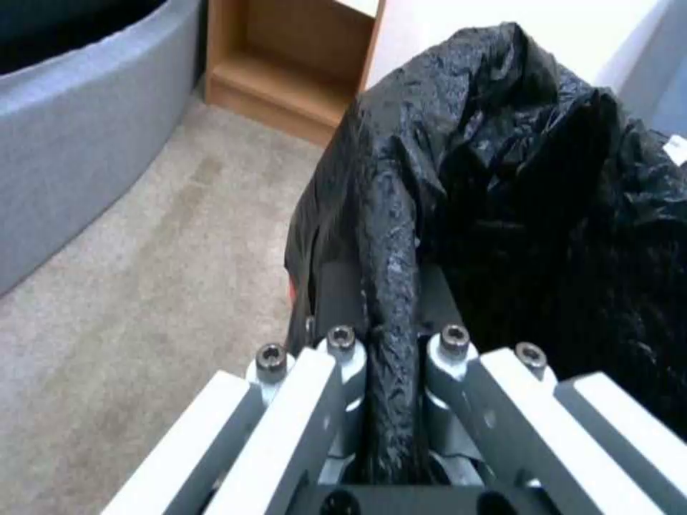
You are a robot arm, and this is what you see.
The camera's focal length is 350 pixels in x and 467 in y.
Pixel [649, 194] appears at a camera distance of 6.6 inches.
The range offset of pixel [307, 31] beyond pixel [585, 400] is 40.4 inches.
The depth of pixel [46, 363] is 16.0 inches.
Given pixel [537, 171] and pixel [86, 124], the farther one from the lens is pixel [86, 124].
From the viewpoint of this photo, pixel [645, 217] is 6.6 inches away.
Pixel [86, 124] and pixel [585, 400] sit about 24.3 inches from each other.
